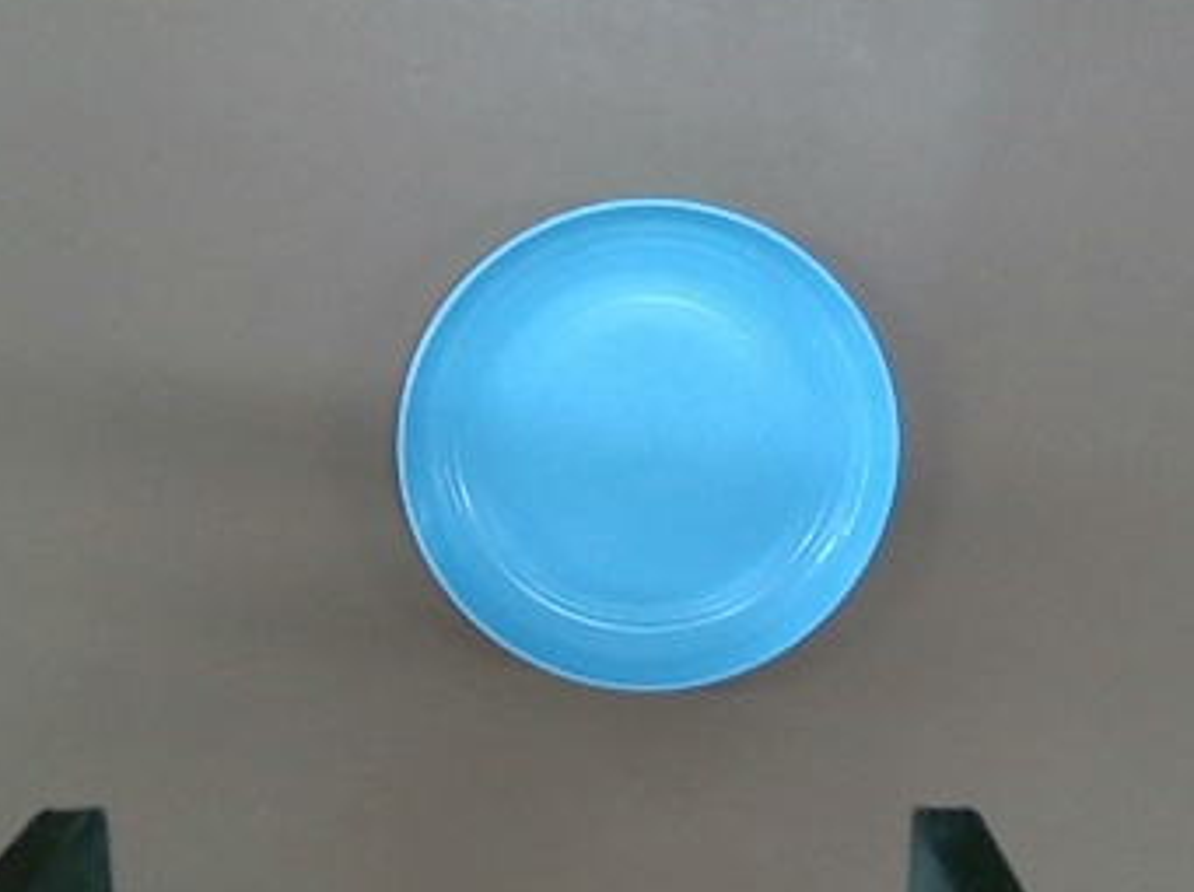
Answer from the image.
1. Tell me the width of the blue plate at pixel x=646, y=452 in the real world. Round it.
20 cm
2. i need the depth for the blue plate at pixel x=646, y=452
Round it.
55 cm
